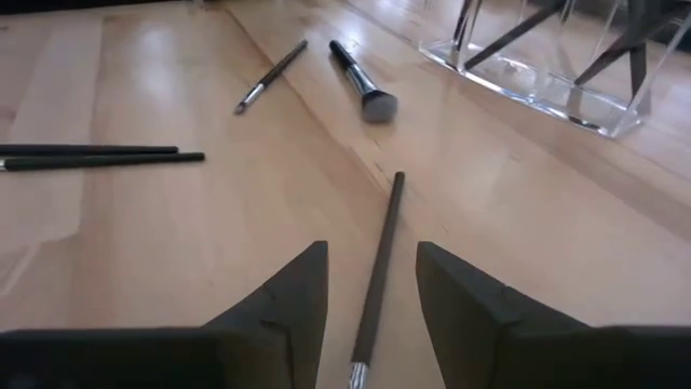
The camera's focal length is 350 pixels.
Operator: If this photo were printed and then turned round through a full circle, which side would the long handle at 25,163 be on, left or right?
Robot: left
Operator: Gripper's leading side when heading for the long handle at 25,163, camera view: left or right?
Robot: left
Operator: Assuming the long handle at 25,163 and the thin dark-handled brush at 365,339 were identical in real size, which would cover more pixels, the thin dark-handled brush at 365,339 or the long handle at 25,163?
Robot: the thin dark-handled brush
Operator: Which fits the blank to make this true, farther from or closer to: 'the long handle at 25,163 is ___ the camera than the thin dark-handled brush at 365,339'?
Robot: farther from
